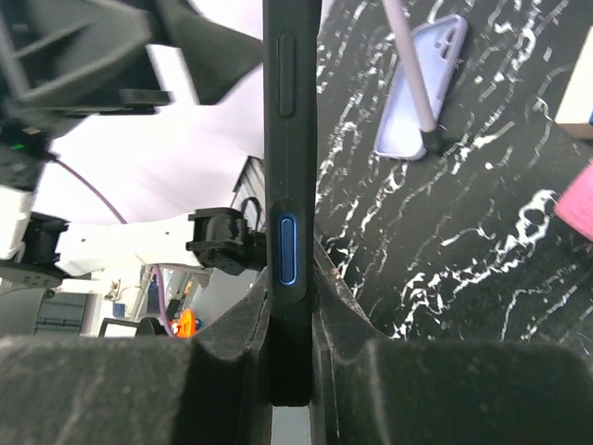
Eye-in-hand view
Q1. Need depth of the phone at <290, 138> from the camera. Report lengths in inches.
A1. approximately 3.4 inches

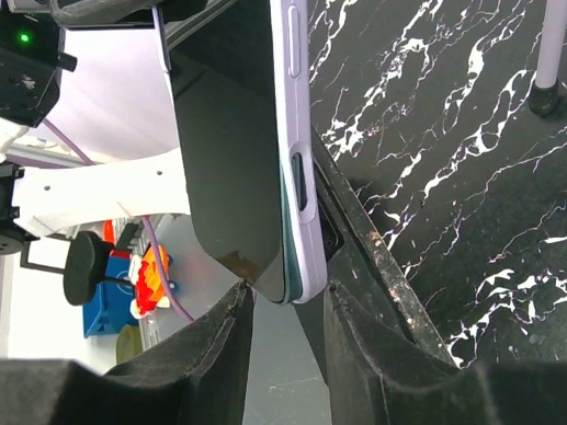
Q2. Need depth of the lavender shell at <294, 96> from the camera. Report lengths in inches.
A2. approximately 4.8 inches

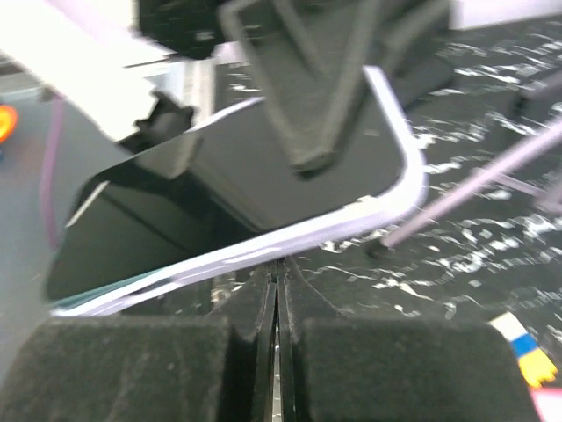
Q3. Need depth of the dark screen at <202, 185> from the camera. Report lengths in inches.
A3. approximately 5.2 inches

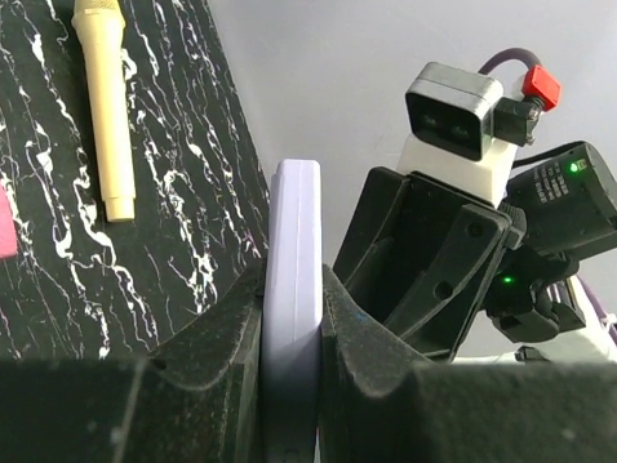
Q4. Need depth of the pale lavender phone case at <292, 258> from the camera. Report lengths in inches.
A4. approximately 4.5 inches

